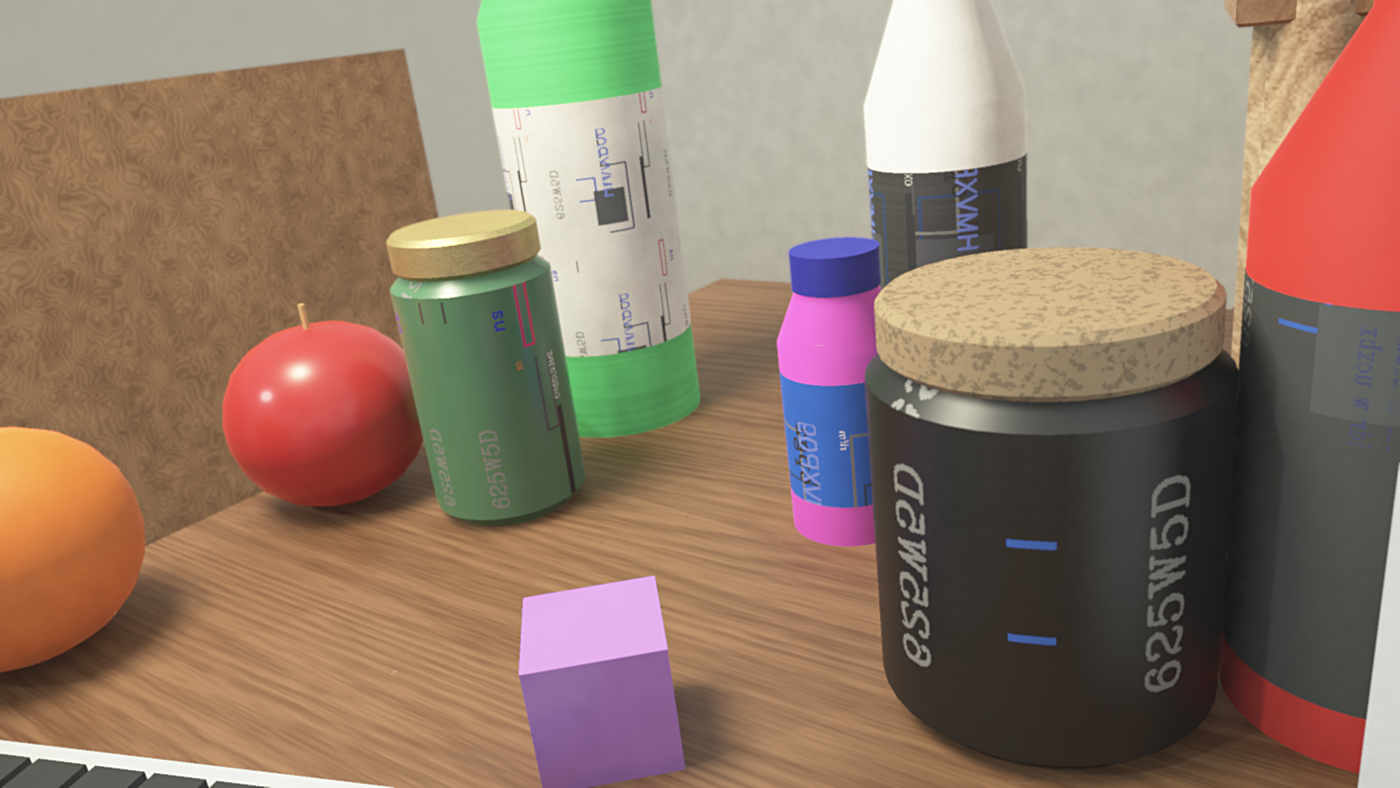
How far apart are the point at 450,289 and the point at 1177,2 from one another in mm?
2665

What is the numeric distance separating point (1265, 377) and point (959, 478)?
2.83 inches

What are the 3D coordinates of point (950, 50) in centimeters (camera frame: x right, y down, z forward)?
(8.9, -12.2, 36.8)

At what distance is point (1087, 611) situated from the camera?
0.742 ft

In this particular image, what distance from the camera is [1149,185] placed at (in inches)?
107.11

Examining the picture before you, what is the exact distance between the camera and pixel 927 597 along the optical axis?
0.804 feet

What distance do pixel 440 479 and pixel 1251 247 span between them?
29.1cm

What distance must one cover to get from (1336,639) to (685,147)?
11.781 ft

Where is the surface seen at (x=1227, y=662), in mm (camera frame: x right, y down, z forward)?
(134, 68, 264)

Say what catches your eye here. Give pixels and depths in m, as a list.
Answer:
- bottle (830,387): 0.341 m
- jar (487,365): 0.379 m

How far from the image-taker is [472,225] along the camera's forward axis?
386 mm

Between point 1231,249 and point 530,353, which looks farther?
point 1231,249

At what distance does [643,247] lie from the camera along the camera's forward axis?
1.502ft

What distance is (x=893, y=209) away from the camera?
39.3 centimetres

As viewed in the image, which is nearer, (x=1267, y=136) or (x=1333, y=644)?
(x=1333, y=644)

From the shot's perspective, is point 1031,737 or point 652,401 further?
point 652,401

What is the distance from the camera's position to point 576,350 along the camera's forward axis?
469mm

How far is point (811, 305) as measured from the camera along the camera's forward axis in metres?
0.341
